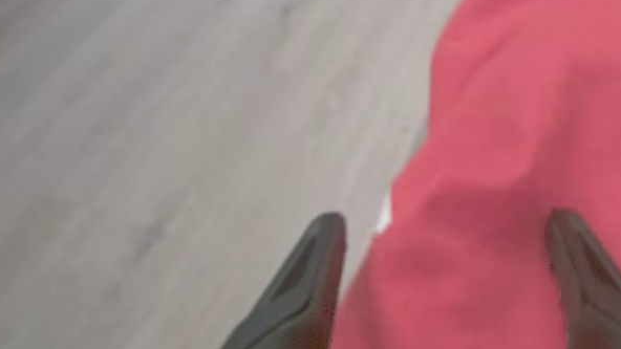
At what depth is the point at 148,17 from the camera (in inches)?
46.69

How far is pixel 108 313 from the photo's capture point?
2.438ft

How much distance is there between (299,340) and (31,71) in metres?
1.277

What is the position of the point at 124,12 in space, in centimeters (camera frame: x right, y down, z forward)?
(-38.9, -35.1, 123.6)

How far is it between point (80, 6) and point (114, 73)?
0.334 m

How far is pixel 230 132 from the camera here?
2.864 ft

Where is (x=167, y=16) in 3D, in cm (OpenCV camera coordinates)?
(-28.6, -32.8, 116.7)

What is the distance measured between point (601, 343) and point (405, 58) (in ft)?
2.631

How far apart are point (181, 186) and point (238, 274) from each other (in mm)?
200

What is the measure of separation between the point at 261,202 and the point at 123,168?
275 mm

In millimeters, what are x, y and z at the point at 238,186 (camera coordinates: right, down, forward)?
(-99, 17, 794)

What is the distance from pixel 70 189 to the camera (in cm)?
92.4

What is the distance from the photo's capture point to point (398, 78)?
2.659ft

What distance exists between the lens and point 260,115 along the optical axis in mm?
870

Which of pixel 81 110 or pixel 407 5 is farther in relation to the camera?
pixel 81 110

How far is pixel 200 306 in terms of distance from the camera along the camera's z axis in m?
0.694

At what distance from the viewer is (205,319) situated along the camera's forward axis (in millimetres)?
681

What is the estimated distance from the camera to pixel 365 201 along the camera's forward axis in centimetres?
68.7

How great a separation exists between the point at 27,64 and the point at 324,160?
2.578 feet
